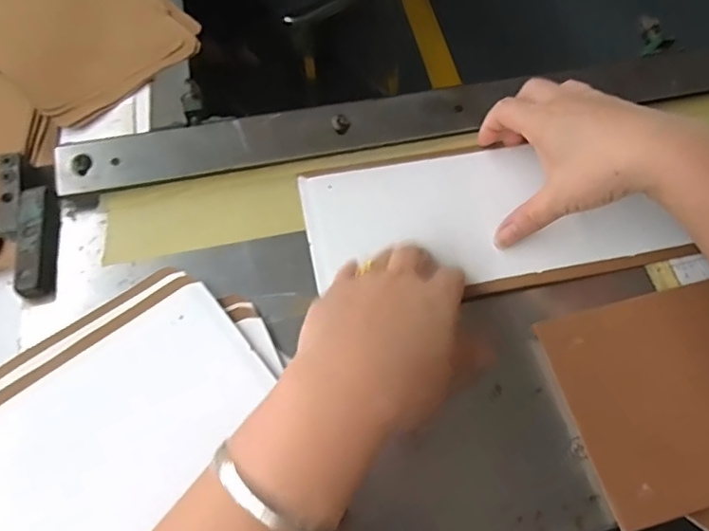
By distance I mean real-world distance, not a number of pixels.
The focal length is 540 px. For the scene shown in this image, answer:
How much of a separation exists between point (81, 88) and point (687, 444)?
2.070 ft

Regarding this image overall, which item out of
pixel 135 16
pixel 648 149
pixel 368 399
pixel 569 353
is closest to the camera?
pixel 368 399

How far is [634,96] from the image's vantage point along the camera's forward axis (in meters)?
0.44

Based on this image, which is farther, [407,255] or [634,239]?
[634,239]

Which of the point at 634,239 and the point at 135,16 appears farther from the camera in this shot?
the point at 135,16

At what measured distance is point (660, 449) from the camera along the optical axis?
304 mm

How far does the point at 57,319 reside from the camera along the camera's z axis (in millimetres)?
352

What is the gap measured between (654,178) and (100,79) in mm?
558

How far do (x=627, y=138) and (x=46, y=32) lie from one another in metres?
0.62

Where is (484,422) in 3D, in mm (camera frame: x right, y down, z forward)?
(77, 93, 317)

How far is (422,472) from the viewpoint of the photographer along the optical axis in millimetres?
304

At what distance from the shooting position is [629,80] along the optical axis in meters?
0.43

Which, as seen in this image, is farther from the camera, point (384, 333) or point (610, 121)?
point (610, 121)

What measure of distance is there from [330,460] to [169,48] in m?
0.56

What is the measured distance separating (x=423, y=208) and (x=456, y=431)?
0.510ft

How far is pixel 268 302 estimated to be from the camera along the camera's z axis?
0.35 metres

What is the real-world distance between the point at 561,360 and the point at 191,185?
0.916ft

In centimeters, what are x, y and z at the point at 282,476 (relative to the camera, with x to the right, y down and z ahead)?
(-2.6, 7.8, 20.1)

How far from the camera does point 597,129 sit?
30.8cm

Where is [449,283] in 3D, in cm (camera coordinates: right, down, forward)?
(5.2, 1.0, 29.2)

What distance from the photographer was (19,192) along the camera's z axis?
1.254ft

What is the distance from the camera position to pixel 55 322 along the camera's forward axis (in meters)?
0.35

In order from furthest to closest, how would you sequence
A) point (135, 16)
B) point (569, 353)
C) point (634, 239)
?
point (135, 16) → point (634, 239) → point (569, 353)
